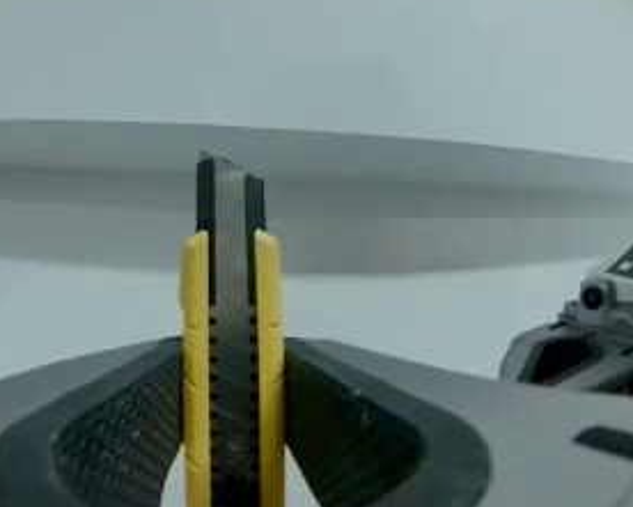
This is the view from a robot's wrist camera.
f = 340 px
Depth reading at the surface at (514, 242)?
Approximately 61.0 centimeters

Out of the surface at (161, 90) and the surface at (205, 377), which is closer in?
The surface at (205, 377)

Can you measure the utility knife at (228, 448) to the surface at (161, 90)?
Approximately 38.1 centimeters

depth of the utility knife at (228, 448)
Approximately 9.7 centimeters

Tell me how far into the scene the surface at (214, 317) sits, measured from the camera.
Approximately 9.7 centimeters

